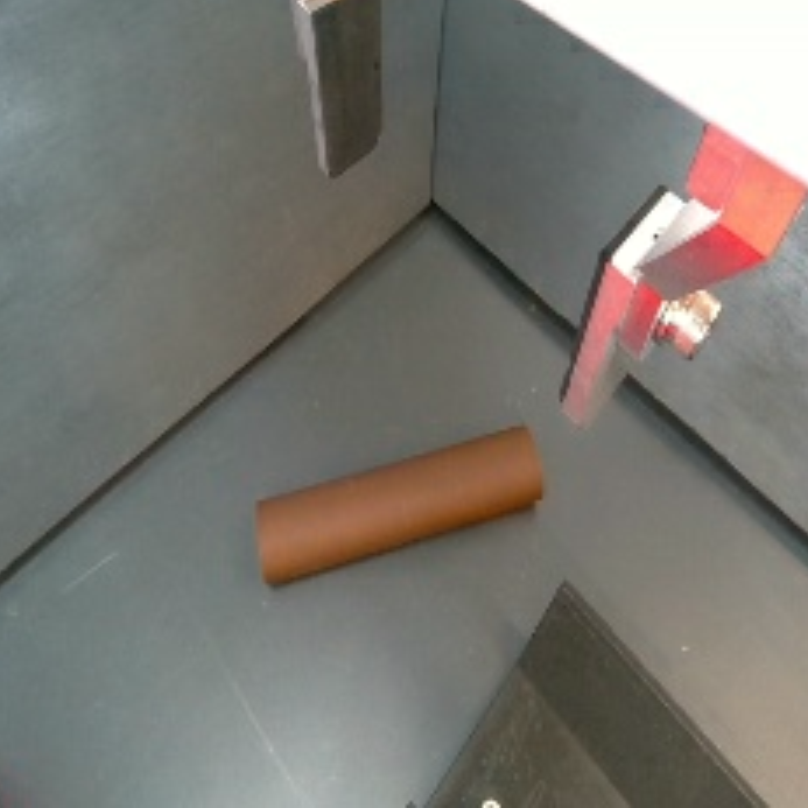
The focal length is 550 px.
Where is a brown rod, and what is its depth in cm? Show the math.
Pixel: (390, 508)
Opposite edges: (259, 545), (537, 464)
Apparent size = √((537 − 259)² + (545 − 464)²) = 290 px
Actual size ≈ 14.8 cm
Depth = focal length × actual size / apparent size = 550 × 14.8 / 290 = 28.1 cm
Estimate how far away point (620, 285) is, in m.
0.11
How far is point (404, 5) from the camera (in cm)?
39.0
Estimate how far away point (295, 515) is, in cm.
27.9
